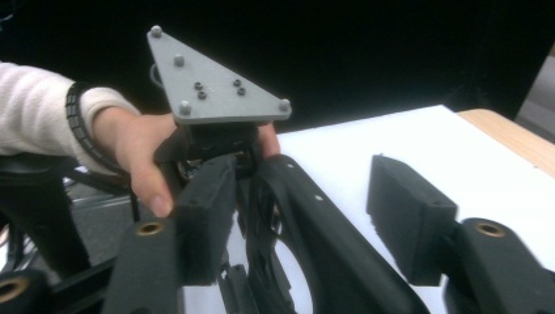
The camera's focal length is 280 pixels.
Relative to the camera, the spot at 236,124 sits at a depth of 16.5 centimeters.
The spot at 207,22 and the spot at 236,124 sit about 81.1 centimeters from each other.
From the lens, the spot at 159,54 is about 15.3 centimeters away.
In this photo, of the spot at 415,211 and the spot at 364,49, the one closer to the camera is the spot at 415,211.
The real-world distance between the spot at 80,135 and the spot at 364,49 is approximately 117.1 centimeters.
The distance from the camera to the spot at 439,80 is 141.0 centimeters.
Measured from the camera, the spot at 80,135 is 22.4 centimeters away.
